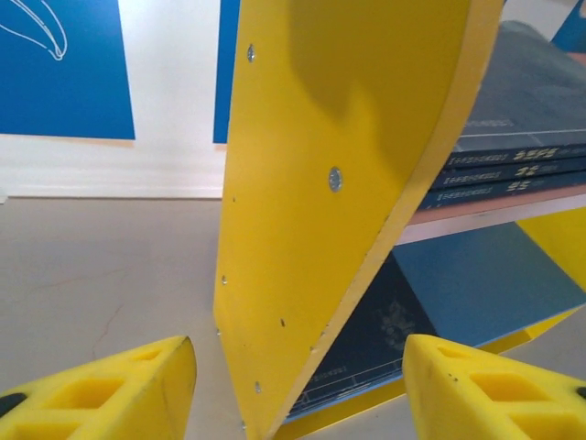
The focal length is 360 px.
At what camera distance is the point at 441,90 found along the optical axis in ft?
0.337

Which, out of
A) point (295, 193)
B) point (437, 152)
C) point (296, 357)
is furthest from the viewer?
point (296, 357)

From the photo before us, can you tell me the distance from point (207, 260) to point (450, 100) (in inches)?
21.48

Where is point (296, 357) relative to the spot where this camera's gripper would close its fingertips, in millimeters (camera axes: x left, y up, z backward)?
(0, -58, -147)

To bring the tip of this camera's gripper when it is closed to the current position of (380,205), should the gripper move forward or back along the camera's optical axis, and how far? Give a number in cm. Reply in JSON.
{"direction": "forward", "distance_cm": 4.3}

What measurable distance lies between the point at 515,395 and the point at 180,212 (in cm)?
64.8

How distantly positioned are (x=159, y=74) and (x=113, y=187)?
0.238m

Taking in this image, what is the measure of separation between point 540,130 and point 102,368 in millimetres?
194

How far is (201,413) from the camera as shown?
0.445 meters

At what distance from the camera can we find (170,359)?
3.09 inches

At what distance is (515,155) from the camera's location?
0.152 meters

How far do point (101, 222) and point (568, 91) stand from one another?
641mm

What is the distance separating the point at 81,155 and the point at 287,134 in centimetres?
51.9

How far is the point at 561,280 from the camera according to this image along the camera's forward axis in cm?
53.0

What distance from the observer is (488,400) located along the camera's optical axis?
0.197 feet

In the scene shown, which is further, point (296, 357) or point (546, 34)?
point (546, 34)

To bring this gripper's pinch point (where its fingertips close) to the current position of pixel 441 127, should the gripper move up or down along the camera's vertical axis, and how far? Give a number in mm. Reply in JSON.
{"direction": "up", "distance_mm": 62}

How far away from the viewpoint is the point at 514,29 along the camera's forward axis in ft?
0.840

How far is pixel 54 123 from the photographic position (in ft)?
1.762

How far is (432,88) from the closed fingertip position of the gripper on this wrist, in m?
0.084

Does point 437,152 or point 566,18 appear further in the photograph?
point 566,18

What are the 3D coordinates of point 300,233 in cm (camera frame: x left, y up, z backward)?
(-0.4, -0.8, -20.5)

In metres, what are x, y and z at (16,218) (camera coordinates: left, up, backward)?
(0.456, 0.001, -0.585)

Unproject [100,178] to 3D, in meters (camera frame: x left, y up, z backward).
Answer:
(0.338, 0.072, -0.625)

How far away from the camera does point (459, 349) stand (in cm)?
8.0

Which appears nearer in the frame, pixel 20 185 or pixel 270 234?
pixel 270 234

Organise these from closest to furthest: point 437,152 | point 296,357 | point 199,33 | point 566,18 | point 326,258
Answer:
point 437,152, point 326,258, point 296,357, point 199,33, point 566,18
